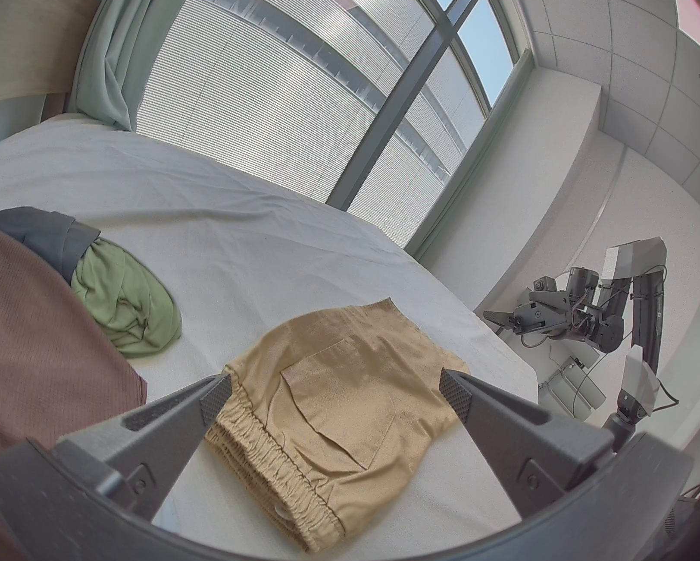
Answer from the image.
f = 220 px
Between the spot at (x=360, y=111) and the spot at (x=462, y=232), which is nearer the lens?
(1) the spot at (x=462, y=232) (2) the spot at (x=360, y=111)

2

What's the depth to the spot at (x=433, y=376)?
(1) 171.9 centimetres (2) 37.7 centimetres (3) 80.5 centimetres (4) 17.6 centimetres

2

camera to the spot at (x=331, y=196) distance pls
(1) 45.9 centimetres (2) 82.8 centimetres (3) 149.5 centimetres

3

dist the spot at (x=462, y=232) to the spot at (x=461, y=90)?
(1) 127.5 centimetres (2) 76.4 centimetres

1

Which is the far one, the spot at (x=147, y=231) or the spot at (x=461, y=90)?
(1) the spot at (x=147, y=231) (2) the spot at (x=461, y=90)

2

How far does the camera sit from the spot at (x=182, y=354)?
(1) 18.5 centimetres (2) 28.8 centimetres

1

